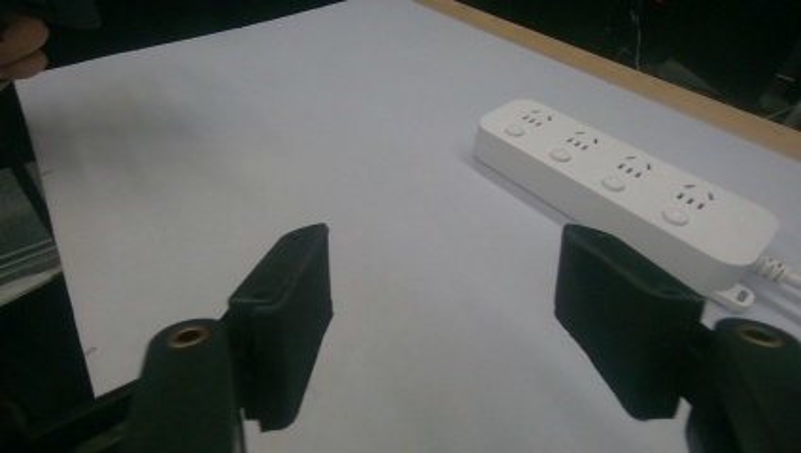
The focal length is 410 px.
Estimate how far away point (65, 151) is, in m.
0.344
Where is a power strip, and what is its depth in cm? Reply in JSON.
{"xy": [701, 231], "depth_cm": 24.1}
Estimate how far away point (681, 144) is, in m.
0.357
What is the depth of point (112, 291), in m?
0.244
